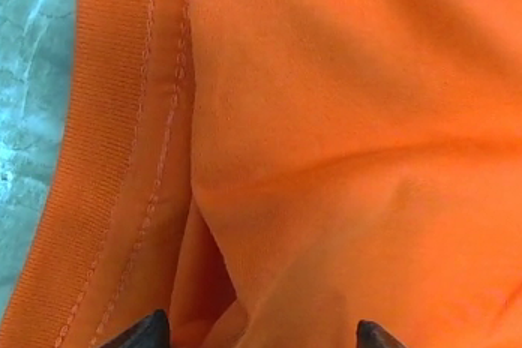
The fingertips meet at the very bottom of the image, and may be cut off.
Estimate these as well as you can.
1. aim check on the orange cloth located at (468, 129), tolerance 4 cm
nope
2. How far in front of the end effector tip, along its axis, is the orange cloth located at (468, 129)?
about 5.4 cm
